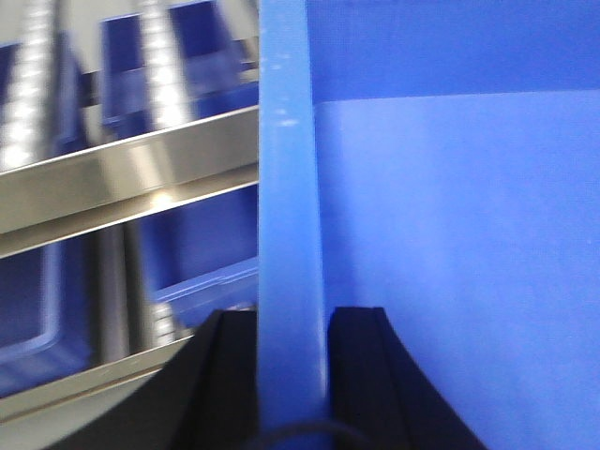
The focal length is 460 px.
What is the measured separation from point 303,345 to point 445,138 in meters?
0.256

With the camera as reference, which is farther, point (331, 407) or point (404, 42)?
point (404, 42)

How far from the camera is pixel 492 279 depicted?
0.280 meters

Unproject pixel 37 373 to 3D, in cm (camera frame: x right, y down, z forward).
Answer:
(-40.8, 27.5, 76.0)

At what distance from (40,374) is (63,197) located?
50.0cm

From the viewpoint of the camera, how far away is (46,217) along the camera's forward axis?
0.416 m

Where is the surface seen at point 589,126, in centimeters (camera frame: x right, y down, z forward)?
(20.8, -5.4, 32.4)

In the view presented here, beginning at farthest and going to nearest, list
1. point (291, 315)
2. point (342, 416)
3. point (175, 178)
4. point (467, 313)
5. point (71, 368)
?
1. point (71, 368)
2. point (175, 178)
3. point (467, 313)
4. point (291, 315)
5. point (342, 416)

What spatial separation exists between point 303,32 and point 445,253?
17.6 centimetres

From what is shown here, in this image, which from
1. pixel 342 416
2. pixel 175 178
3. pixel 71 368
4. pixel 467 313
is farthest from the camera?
pixel 71 368

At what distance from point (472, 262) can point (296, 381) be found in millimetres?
224

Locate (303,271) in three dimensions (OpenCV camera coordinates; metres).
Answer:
(0.004, 0.016, 0.113)

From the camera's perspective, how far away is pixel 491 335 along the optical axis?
10.38 inches

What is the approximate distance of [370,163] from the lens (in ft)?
1.010

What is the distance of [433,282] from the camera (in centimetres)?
27.7

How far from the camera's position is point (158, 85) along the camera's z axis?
0.466 m

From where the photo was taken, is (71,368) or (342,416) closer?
(342,416)

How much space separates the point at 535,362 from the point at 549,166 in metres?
0.129

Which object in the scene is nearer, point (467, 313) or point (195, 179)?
point (467, 313)

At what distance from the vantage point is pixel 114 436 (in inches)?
2.58

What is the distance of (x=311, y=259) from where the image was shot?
115mm

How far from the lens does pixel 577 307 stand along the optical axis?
275 millimetres

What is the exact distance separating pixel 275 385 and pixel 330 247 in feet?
0.635
